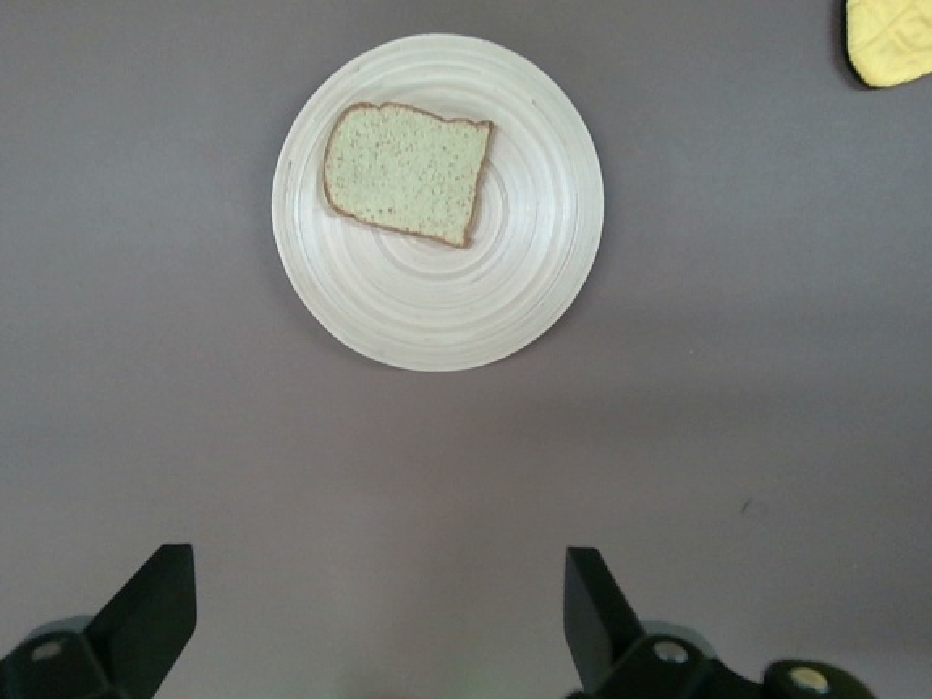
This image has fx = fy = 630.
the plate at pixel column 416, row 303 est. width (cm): 30.3
